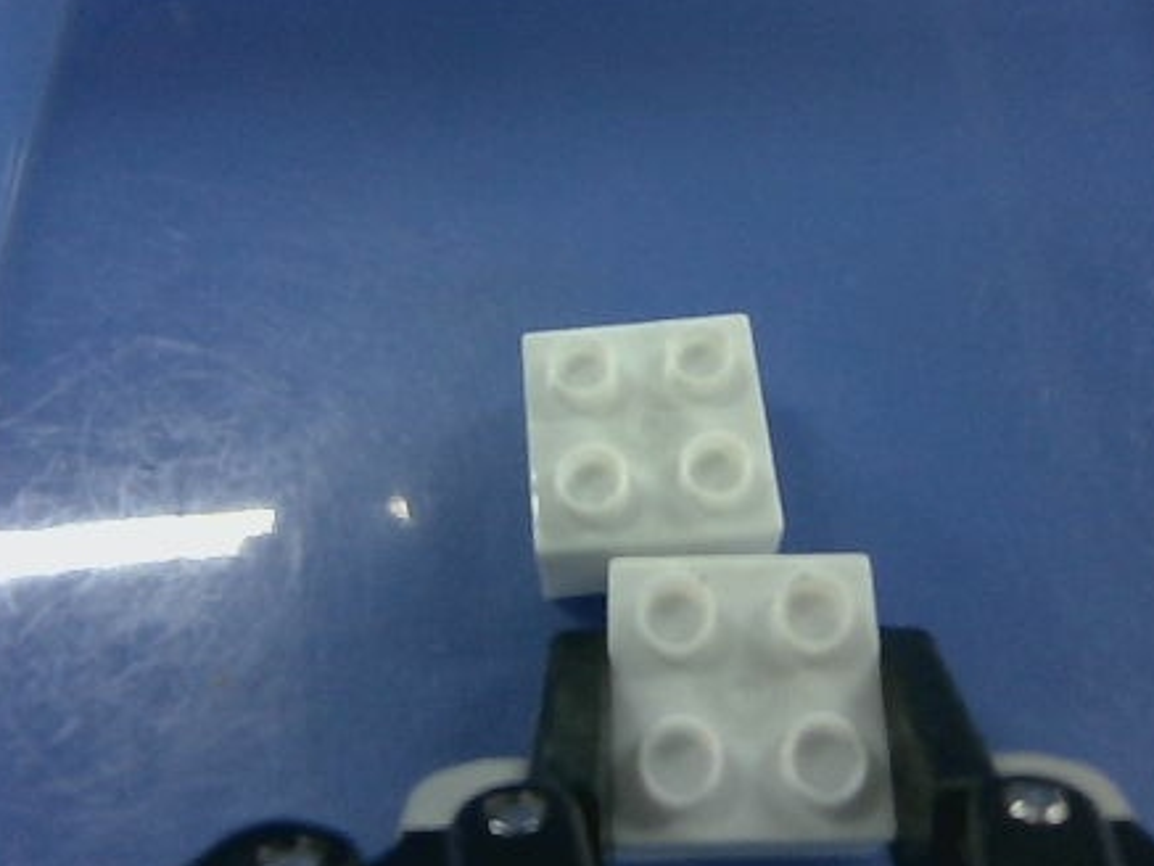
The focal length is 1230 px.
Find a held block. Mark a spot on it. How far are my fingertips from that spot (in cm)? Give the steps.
Where the fingertips would meet: pixel (740, 706), depth: about 16.0 cm
Held block: pixel (748, 700), depth: about 13.9 cm
Ahead = object depth - fingertip depth = 13.9 - 16.0 = -2.1 cm
Right of the fingertips: about -0.1 cm
Down from the fingertips: about -0.8 cm
Distance = sqrt(ahead^2 + right^2 + down^2) = sqrt((-2.1)^2 + (-0.1)^2 + (-0.8)^2) = 2.2 cm
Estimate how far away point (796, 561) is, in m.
0.15
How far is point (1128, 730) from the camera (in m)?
0.16
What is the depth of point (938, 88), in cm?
22.0
